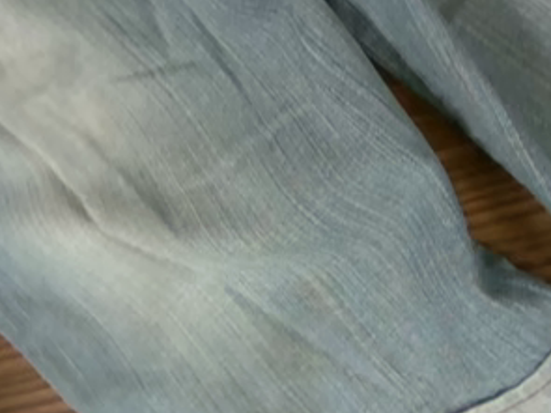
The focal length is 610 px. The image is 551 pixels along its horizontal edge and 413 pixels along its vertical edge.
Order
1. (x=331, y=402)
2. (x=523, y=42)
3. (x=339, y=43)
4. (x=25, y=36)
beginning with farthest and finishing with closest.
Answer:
(x=25, y=36), (x=331, y=402), (x=339, y=43), (x=523, y=42)

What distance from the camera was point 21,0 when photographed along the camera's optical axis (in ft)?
0.871

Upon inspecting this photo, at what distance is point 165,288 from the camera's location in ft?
0.870

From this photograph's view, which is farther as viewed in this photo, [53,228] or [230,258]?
[53,228]

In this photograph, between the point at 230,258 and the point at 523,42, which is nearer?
the point at 523,42

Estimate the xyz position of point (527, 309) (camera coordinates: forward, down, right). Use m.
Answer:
(0.216, 0.036, 0.089)

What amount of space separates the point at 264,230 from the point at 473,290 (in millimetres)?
83

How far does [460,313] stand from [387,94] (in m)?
0.084

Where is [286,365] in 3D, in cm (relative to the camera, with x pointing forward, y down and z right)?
(25.2, 6.4, 0.5)

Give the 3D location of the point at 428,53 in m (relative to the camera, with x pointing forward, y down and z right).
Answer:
(0.211, -0.054, 0.054)

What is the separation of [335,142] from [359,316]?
0.068 m

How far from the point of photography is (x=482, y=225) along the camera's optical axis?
0.716 feet

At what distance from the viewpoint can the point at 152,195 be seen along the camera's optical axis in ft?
0.852

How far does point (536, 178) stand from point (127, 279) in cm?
17.3

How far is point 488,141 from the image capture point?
8.24 inches

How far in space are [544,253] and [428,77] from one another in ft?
0.243

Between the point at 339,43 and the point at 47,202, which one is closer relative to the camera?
the point at 339,43

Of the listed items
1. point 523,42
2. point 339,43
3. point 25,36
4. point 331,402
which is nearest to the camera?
point 523,42

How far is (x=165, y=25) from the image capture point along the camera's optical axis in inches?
9.64

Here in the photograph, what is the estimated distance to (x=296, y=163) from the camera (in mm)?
236

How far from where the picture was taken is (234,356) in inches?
10.21

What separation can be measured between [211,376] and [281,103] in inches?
4.74

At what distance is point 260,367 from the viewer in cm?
25.6
